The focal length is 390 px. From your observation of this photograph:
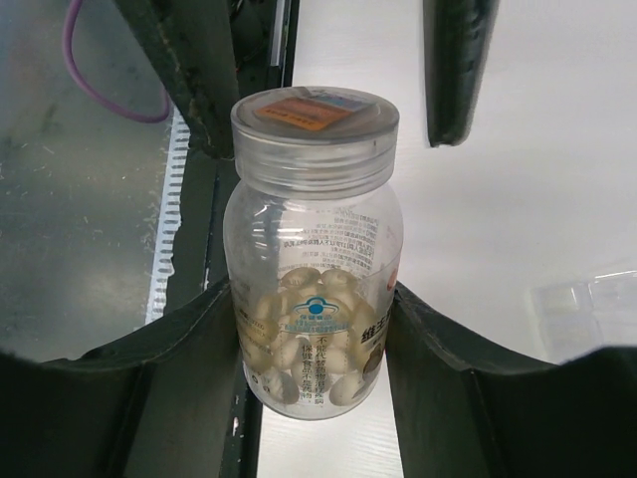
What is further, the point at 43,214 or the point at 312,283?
the point at 43,214

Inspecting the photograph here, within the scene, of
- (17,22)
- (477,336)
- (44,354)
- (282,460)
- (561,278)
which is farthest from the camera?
(17,22)

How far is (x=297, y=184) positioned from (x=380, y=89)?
0.360 metres

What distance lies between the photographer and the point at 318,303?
98 mm

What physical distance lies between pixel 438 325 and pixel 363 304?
0.020 metres

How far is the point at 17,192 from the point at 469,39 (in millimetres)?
608

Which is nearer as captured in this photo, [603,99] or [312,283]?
[312,283]

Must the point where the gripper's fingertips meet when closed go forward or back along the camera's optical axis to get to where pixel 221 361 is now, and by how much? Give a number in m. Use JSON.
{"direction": "back", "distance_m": 0.035}

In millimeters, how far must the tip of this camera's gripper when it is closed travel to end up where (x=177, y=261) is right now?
319

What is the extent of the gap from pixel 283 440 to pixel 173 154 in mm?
332

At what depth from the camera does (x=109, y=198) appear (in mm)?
466

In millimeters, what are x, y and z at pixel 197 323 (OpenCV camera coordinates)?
(-31, 21, 97)

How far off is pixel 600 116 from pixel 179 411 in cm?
41.8

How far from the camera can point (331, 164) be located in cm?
8.1

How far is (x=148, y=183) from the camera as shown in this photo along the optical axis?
456 mm

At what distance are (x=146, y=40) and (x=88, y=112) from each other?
517mm

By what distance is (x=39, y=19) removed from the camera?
0.553 m

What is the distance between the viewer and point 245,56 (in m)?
0.441

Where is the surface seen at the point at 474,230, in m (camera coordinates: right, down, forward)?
(0.143, -0.007, 0.360)

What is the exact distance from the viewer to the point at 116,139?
47.9cm

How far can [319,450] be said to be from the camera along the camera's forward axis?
0.361m

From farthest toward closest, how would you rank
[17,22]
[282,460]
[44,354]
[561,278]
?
[17,22] > [44,354] > [282,460] > [561,278]

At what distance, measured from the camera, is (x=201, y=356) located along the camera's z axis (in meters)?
0.096

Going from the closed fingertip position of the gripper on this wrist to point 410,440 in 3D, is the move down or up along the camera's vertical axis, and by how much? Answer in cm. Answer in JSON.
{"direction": "down", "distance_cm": 3.3}

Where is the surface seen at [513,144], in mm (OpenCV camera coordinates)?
(182, -88, 365)

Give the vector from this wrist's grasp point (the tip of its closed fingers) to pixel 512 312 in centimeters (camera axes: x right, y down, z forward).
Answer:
(17.2, 4.7, 19.1)

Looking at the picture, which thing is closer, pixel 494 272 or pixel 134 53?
pixel 494 272
